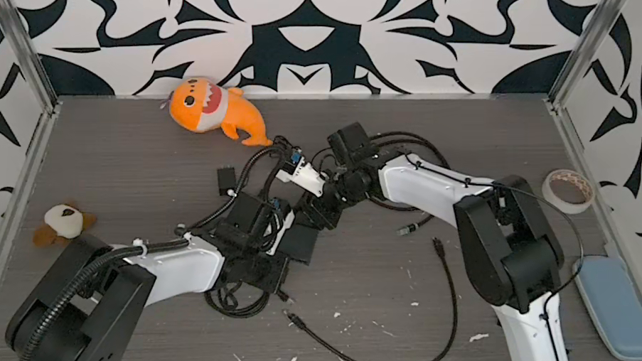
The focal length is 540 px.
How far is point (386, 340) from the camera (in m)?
0.891
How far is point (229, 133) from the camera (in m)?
1.143
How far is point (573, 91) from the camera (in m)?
1.246
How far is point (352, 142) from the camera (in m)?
0.882
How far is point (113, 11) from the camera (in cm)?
111.2
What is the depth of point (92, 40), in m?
1.166
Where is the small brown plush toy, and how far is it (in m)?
(62, 221), 0.998 m
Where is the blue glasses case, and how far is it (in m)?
(616, 309), 0.899 m
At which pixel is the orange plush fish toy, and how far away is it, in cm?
(195, 104), 110.9 cm
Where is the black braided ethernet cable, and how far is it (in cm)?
(451, 316), 91.6 cm
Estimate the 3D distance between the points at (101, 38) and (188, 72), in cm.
20.0
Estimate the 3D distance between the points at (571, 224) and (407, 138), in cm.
59.1
